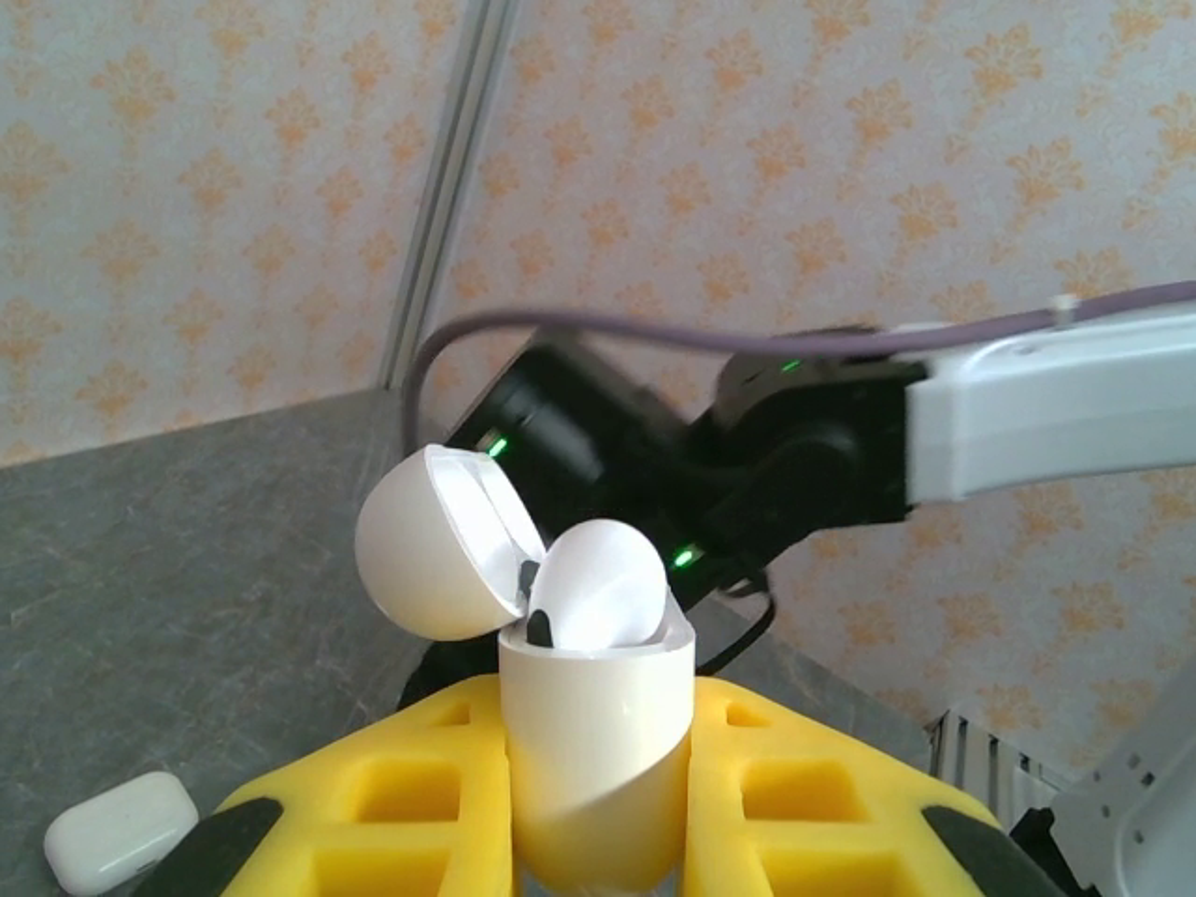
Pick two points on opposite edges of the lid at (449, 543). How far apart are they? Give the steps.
Physical size ≈ 2.0 cm
Opposite edges: (365, 587), (523, 507)
Apparent size = √((523 − 365)² + (587 − 507)²) = 177 px
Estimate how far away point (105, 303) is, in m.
0.591
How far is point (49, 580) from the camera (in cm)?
47.9
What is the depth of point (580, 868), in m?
0.071
